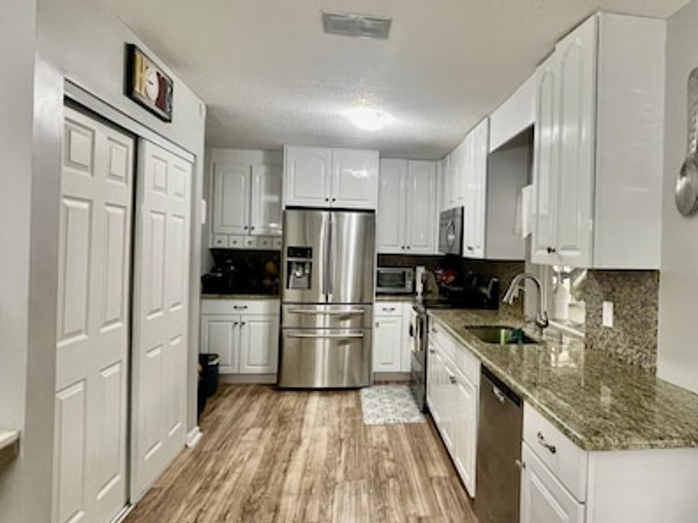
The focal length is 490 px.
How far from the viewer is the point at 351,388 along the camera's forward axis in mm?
4858

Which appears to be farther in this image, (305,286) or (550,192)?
(305,286)

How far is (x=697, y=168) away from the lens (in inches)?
63.8

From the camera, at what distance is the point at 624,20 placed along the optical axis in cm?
184

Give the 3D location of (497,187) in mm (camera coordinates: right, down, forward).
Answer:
(1121, -554, 3507)

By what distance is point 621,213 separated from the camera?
6.12 ft

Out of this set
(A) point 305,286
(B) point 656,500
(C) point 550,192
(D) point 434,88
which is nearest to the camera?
(B) point 656,500

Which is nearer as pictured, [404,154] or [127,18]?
[127,18]

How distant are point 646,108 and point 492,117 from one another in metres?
1.60

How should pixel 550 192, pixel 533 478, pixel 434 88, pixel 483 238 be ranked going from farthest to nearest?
pixel 483 238, pixel 434 88, pixel 550 192, pixel 533 478

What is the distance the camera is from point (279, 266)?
5279 millimetres

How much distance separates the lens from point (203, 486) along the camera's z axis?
9.71ft

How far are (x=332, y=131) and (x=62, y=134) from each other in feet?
8.16

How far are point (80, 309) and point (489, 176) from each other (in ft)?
8.59

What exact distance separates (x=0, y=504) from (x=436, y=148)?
13.0 ft

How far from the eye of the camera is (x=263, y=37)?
7.81ft

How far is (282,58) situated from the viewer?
2632mm

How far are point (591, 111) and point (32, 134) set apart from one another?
80.3 inches

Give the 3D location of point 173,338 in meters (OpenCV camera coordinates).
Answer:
(-1.03, 0.46, 3.19)

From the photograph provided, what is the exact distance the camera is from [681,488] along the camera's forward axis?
1292mm

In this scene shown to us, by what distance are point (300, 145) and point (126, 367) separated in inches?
111

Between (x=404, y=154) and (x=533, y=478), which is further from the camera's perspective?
(x=404, y=154)

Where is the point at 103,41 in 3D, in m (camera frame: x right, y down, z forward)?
(-1.00, -0.92, 2.21)
